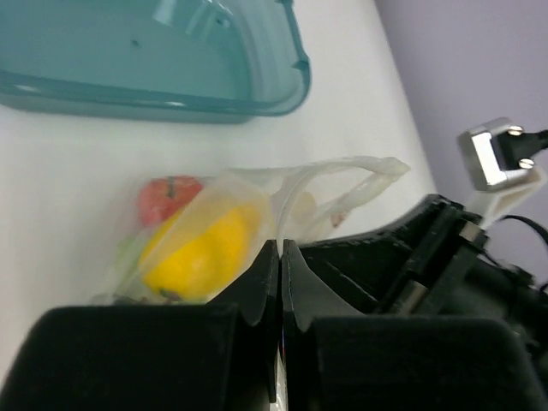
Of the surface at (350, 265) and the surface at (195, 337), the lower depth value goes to the surface at (195, 337).
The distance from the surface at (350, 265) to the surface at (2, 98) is 318mm.
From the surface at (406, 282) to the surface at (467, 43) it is 602mm.
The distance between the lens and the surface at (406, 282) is 196mm.
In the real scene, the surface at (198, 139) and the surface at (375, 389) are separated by 390mm, point to point.
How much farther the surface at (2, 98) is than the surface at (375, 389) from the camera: 254mm.
